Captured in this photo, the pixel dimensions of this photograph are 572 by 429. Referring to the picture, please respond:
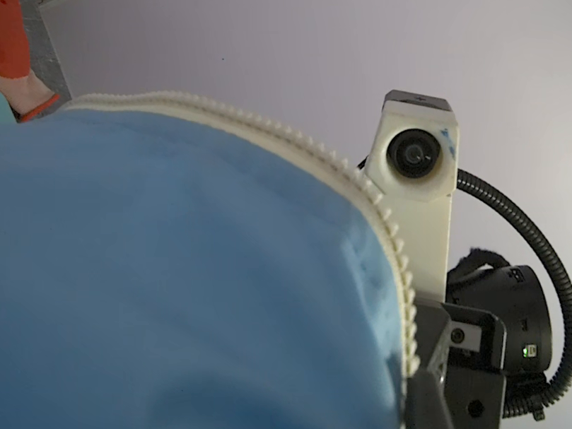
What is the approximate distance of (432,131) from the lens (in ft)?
0.490

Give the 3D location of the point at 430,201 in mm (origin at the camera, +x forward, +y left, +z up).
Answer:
(155, -49, 4)

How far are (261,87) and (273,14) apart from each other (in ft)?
0.324

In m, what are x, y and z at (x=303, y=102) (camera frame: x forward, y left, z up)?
(0.680, -0.028, 0.153)

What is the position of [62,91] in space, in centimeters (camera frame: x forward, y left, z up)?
(67.5, 28.4, 15.6)

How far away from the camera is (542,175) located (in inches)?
24.60

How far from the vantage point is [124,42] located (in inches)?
28.31

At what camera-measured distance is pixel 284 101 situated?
2.250ft

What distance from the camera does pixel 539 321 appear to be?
0.715 ft

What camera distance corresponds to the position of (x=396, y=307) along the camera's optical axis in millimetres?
96

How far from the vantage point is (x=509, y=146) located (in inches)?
24.69

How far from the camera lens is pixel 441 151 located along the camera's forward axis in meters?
0.152

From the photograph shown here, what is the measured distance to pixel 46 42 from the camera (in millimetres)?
675
